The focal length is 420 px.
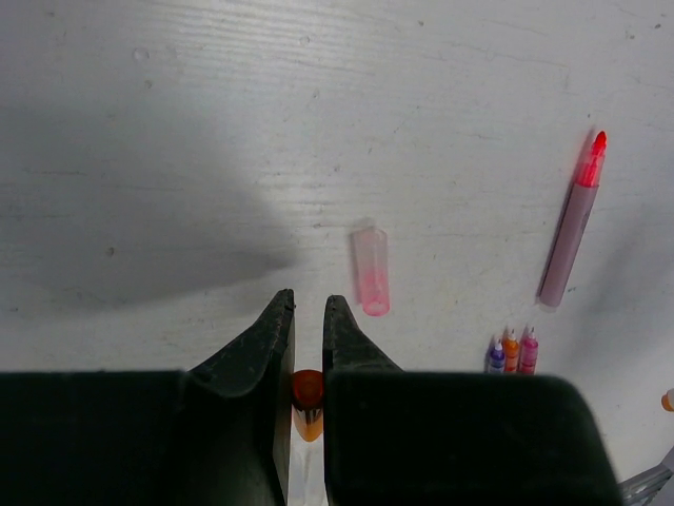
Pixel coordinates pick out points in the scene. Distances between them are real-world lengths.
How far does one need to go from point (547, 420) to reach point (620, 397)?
46.8cm

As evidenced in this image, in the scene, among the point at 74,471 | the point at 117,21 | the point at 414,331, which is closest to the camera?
the point at 74,471

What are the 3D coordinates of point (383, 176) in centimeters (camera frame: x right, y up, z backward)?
(2.1, 3.1, -16.1)

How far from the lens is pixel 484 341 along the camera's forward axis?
0.25 metres

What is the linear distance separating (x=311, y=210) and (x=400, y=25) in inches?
2.71

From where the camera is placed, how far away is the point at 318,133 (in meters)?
0.14

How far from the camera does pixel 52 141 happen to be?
0.11m

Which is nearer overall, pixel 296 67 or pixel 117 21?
pixel 117 21

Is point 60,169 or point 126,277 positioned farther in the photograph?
point 126,277

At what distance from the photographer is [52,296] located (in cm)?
13.1

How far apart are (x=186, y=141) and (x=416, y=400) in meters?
0.12

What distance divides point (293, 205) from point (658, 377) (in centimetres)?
45.5

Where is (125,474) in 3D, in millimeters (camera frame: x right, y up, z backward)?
(-17, -18, -33)

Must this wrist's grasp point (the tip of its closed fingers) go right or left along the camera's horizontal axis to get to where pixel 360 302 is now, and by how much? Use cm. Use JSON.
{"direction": "right", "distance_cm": 2.0}

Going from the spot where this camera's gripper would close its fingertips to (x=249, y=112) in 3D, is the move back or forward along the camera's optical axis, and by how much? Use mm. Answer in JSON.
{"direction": "back", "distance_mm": 21}

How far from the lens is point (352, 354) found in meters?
0.09

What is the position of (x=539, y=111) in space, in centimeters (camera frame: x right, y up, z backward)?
(9.1, 6.3, -17.7)

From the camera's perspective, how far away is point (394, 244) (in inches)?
7.09

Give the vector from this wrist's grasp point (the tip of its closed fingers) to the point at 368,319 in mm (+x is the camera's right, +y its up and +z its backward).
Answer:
(24, -13, -48)

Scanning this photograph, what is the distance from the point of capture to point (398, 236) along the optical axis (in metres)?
0.18

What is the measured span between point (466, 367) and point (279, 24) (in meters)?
0.21

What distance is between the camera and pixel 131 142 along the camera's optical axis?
119 millimetres

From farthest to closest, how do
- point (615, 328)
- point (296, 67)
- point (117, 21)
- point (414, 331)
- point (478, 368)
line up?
1. point (615, 328)
2. point (478, 368)
3. point (414, 331)
4. point (296, 67)
5. point (117, 21)

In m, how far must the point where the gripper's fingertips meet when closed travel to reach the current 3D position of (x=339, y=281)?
0.03

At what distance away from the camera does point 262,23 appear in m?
0.12

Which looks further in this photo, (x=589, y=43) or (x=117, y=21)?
(x=589, y=43)

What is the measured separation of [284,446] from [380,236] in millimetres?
88
